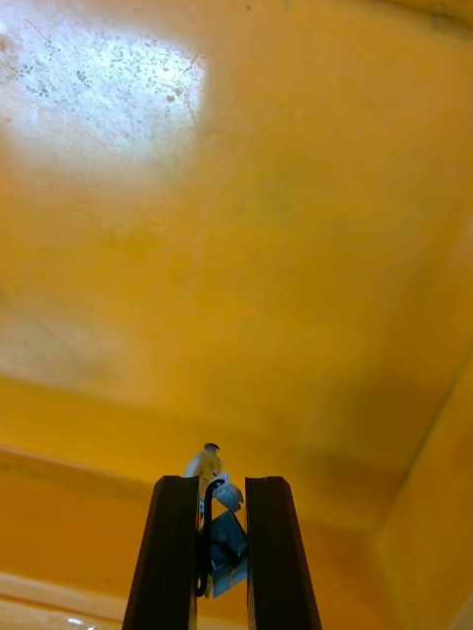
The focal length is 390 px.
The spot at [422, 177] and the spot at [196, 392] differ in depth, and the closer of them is the spot at [422, 177].
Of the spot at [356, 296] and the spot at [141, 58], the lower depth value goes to the spot at [141, 58].
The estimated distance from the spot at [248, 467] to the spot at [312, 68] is 20.9cm.
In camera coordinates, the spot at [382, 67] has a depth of 16.2cm.
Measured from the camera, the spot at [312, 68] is 16.2cm away.
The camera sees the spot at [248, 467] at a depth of 23.4cm.
